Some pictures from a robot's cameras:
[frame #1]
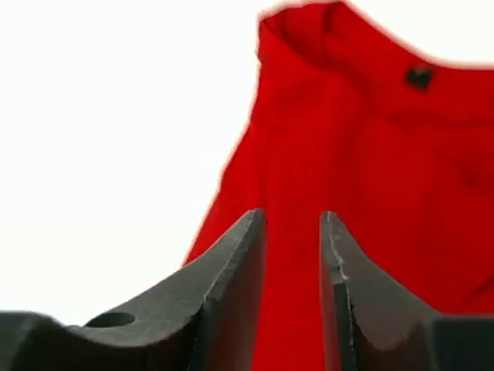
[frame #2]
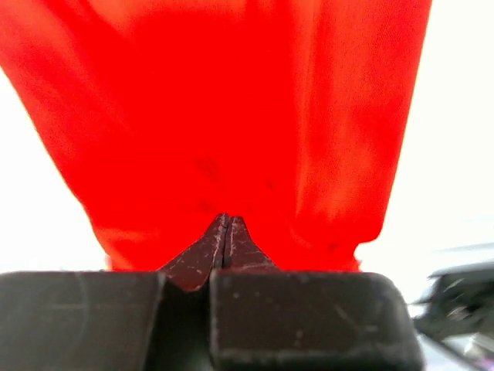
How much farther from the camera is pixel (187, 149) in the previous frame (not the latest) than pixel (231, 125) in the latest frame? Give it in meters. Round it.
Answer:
0.27 m
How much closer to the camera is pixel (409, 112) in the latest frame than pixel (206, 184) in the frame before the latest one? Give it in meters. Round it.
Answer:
0.26 m
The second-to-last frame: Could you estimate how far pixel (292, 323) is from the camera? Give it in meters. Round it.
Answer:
0.37 m
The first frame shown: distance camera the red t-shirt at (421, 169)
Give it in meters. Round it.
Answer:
0.34 m
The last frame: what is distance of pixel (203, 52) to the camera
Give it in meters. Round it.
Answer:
0.14 m
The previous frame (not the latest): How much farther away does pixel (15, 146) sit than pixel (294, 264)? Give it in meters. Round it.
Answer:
0.15 m
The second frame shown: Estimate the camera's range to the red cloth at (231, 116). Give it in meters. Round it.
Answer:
0.16 m
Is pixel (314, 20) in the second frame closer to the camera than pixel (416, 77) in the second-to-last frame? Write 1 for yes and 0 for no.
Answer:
1
